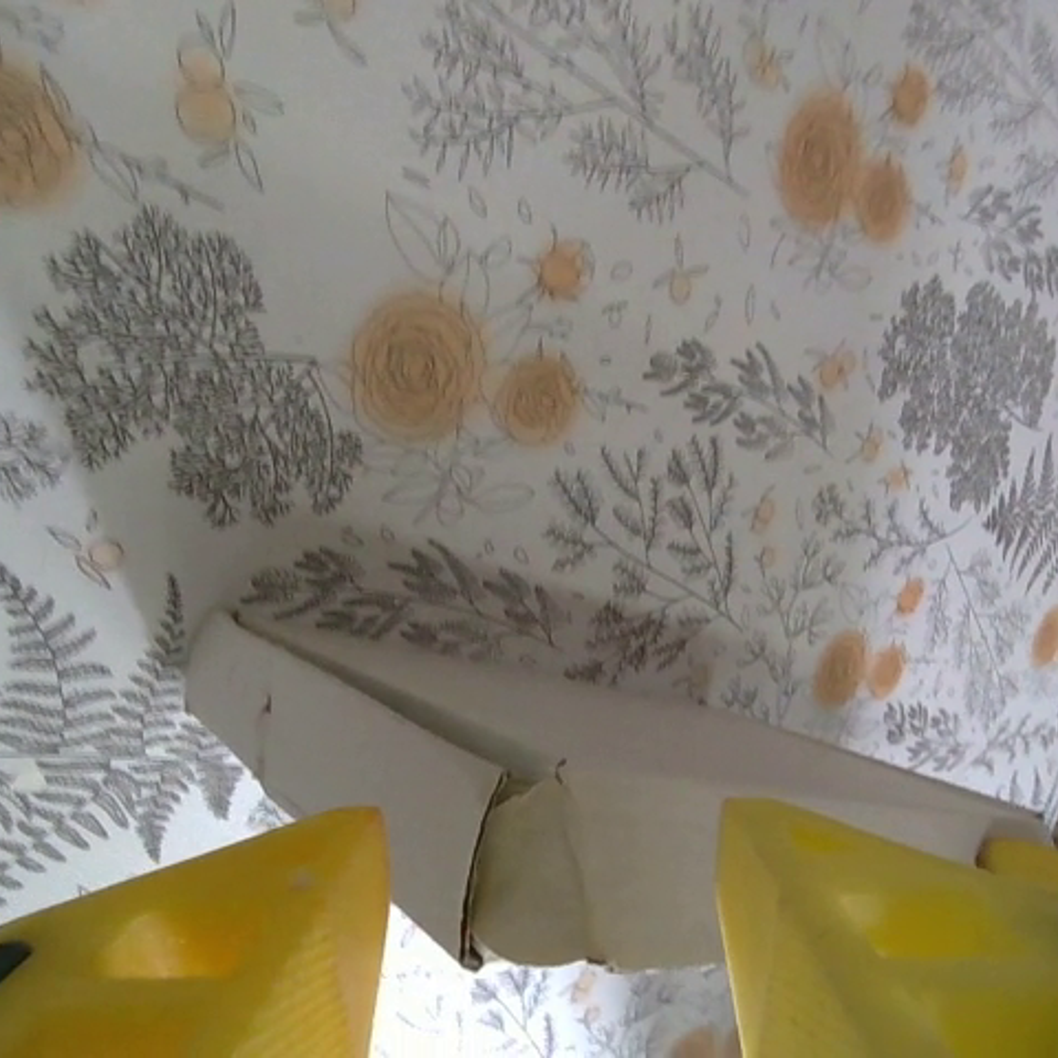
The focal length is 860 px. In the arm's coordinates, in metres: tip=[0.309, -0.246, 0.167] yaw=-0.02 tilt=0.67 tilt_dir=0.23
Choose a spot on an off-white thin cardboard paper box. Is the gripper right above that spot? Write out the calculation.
Off-white thin cardboard paper box: at (554, 805)
Spot straight below the gripper: (174, 537)
Gap right in the image ≈ 0.014 m
Gap up in the image ≈ -0.010 m
Image right, in the arm's axes = (cos(yaw), sin(yaw)) = (cos(-0.02), sin(-0.02)) = (1.000, -0.020)
Image up, in the arm's axes = (-sin(yaw), cos(yaw)) = (0.020, 1.000)
Move = gap right * image right + gap up * image up = 0.014 * (1.000, -0.020) + (-0.010) * (0.020, 1.000) = (0.014, -0.010) m
Target = tip + move = (0.309, -0.246) + (0.014, -0.010) = (0.323, -0.256) m
Length of the move = sqrt(0.014^2 + (-0.010)^2) = 0.017 m
Lined up (within 0.02 m)? 0.017 < 0.02, so yes
